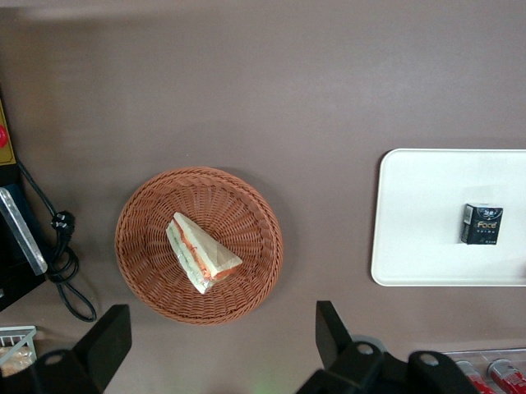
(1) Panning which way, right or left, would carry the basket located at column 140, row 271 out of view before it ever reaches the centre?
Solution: Right.
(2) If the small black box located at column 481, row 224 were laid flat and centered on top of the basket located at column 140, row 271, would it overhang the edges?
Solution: No.
